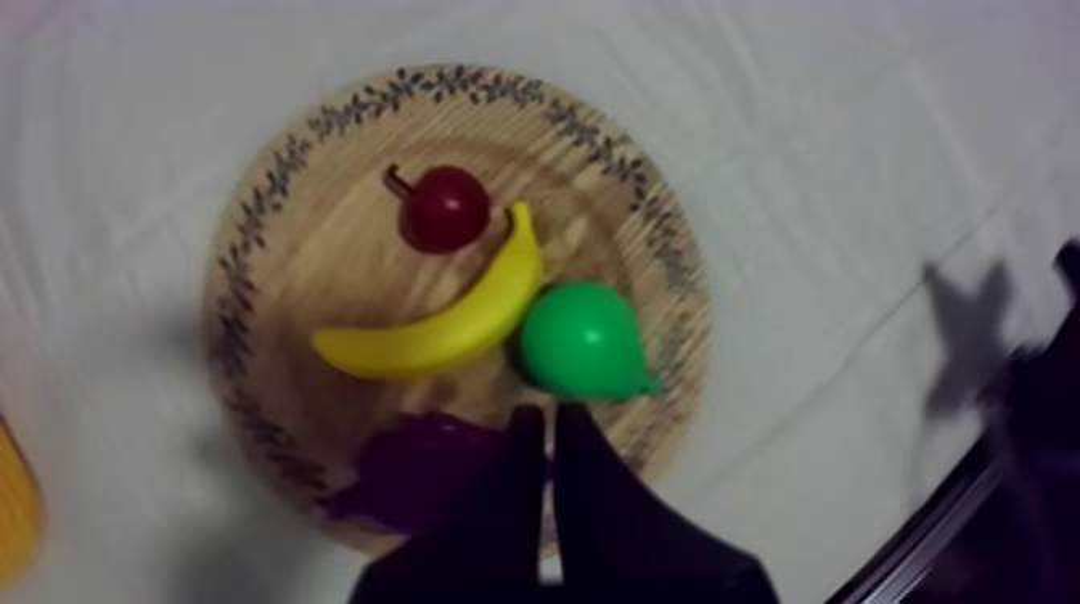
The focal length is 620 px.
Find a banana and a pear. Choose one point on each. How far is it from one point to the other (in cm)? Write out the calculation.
Banana: pixel (434, 331), depth ≈ 35.4 cm
Pear: pixel (582, 341), depth ≈ 34.3 cm
Gap across the image ≈ 8.4 cm
Depth gap = 35.4 - 34.3 = 1.1 cm
Distance = √(gap across the image² + depth gap²) = √(8.4² + 1.1²) = 8.5 cm
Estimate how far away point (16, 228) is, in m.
0.341
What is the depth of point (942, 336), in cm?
45.7
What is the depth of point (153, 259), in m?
0.361
